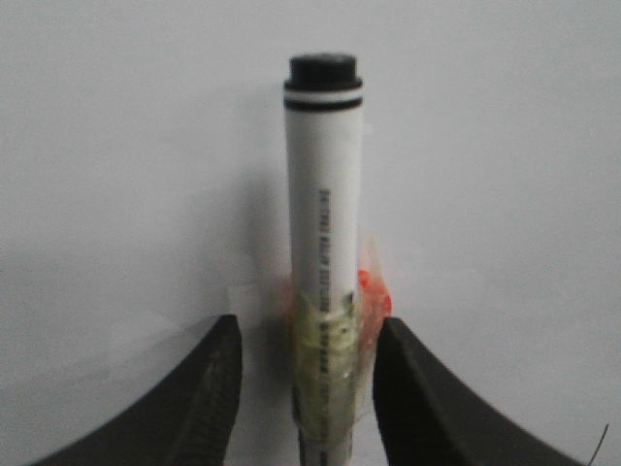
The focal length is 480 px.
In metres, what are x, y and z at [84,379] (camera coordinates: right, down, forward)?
(-0.057, 0.041, 0.121)

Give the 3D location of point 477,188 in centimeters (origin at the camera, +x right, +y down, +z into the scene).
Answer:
(4.9, -0.7, 14.0)

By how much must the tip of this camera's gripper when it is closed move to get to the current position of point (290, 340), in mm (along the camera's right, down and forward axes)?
(-5, -1, 5)

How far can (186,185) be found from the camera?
11.0cm

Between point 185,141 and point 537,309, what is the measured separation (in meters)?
0.13

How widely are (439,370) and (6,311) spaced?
0.09 metres

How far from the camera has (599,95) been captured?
142 mm

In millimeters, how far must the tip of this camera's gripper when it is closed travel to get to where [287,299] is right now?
20

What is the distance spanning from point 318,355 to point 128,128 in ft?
0.22

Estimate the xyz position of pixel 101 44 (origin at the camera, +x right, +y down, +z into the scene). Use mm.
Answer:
(-42, -34, 96)

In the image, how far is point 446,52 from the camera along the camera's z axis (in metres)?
0.12

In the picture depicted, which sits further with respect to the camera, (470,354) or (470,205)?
(470,354)

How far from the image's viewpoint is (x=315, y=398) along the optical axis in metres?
0.12

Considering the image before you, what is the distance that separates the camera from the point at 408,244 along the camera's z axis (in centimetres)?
13.9

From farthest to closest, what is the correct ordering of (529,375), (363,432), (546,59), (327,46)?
1. (529,375)
2. (363,432)
3. (546,59)
4. (327,46)

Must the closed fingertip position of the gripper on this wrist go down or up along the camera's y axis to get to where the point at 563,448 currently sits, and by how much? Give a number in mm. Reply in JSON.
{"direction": "down", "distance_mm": 70}

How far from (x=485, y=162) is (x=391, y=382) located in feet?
0.23

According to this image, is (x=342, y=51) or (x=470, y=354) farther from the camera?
(x=470, y=354)

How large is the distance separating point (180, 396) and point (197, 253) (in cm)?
4.5

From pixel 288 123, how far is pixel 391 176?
0.04 metres

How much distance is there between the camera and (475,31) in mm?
120

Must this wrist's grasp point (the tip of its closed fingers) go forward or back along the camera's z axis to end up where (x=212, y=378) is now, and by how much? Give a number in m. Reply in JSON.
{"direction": "back", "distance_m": 0.033}

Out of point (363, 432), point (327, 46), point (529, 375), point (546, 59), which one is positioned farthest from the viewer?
point (529, 375)

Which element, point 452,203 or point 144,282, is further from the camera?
point 452,203

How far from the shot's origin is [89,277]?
0.11 meters

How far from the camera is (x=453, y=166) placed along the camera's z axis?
13.4 centimetres

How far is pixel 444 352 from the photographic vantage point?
161mm
